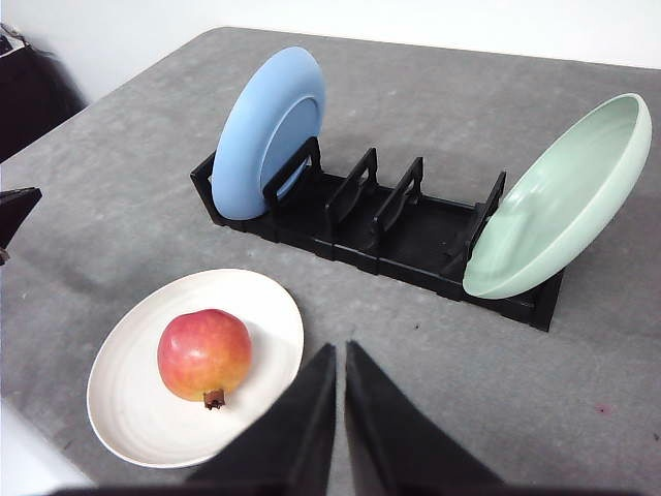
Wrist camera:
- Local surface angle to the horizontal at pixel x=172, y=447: 28 deg
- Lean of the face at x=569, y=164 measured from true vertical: 27 deg
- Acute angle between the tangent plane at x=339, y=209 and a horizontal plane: 89 deg
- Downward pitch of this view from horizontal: 46 deg
